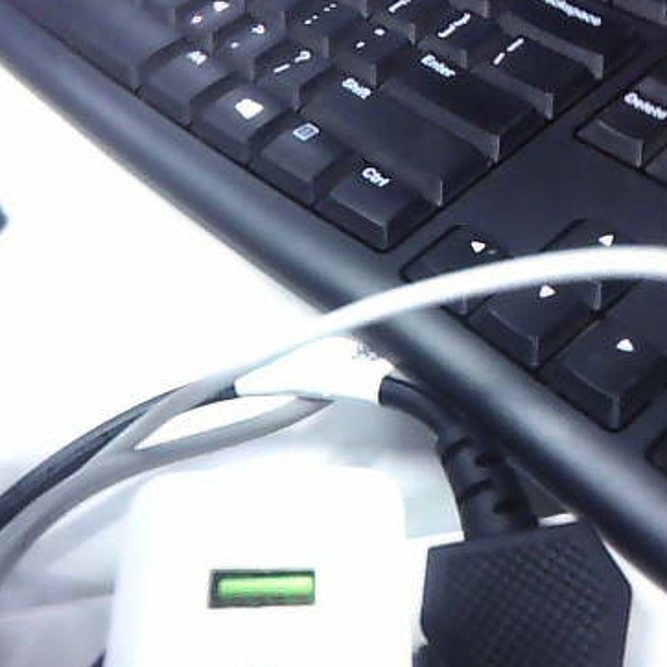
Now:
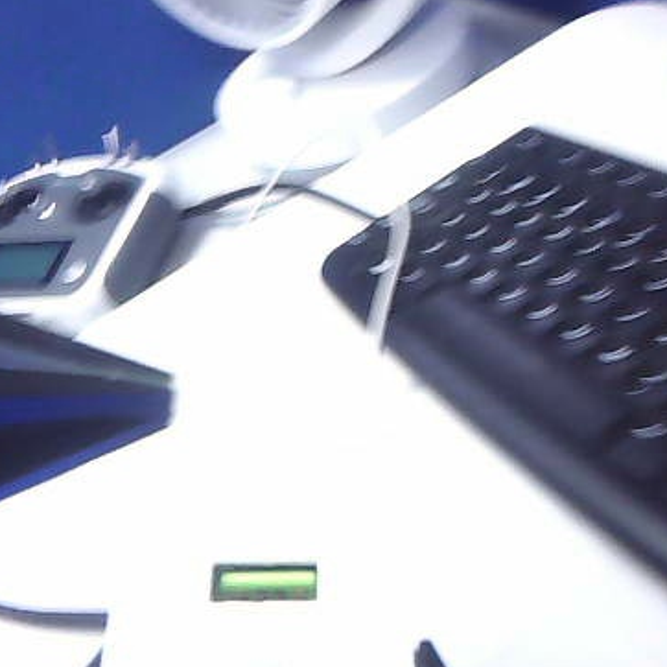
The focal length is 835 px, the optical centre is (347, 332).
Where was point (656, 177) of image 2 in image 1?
out of view
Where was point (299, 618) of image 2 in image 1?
moved
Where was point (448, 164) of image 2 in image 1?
out of view
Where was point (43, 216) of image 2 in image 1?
out of view
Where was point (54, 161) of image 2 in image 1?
out of view
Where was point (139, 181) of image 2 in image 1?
out of view
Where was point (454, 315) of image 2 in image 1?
out of view
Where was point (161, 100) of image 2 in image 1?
out of view
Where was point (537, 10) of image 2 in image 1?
out of view
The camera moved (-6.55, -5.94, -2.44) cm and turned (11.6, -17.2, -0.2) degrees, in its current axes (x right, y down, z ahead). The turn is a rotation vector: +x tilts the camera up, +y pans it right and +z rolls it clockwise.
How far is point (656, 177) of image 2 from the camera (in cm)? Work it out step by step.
In image 1: out of view, so can't triangulate
Estimated depth ≈ 37.0 cm
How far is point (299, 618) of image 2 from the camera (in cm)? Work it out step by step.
In image 1: it moved, so can't triangulate
Estimated depth ≈ 8.8 cm
